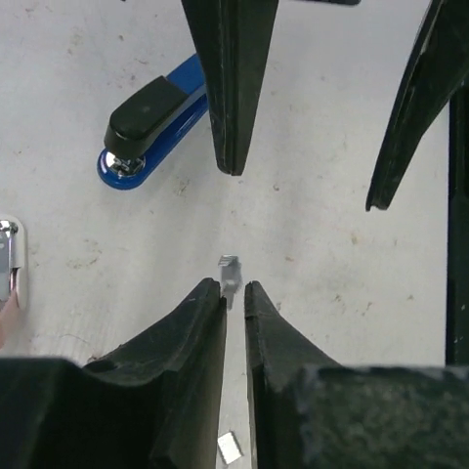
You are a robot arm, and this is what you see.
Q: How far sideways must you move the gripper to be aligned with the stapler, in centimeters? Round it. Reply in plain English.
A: That's 6 cm to the left.
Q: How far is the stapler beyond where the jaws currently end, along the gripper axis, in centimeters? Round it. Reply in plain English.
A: About 15 cm, forward only.
